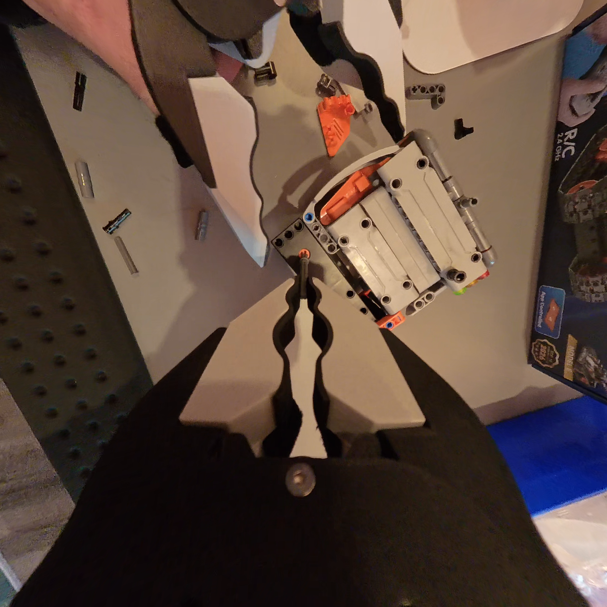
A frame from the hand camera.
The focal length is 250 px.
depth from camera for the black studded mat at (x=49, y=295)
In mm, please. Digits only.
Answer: 194
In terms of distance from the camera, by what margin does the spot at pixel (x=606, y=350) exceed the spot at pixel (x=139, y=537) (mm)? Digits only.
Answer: 180
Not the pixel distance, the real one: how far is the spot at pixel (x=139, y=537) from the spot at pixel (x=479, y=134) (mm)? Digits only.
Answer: 329
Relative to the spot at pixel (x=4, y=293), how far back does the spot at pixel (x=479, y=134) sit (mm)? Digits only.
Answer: 44
